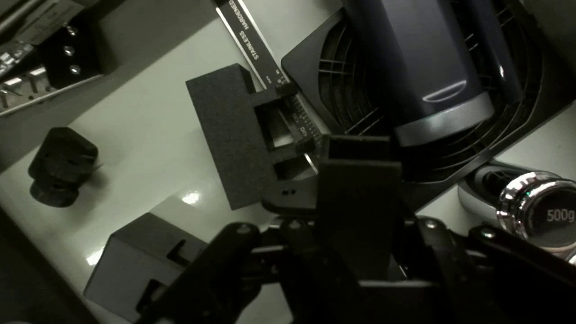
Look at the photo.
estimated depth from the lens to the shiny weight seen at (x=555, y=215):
15.4 cm.
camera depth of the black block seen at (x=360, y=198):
13.6 cm.
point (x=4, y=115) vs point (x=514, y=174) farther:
Point (x=4, y=115).
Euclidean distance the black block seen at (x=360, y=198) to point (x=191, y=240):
13.7 cm.
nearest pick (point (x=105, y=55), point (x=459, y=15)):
Point (x=459, y=15).
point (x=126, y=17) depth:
21.2 cm.
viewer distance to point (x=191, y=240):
22.5 cm.
